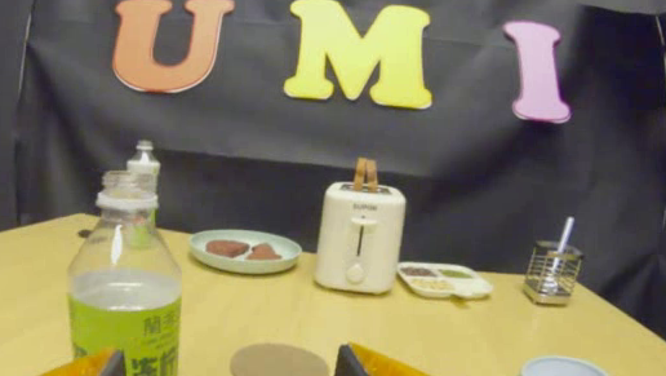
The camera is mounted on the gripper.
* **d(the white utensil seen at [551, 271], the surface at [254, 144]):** 684 mm
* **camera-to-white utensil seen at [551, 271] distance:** 630 mm
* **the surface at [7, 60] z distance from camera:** 768 mm
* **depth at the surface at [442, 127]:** 935 mm
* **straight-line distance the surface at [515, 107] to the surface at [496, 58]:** 144 mm
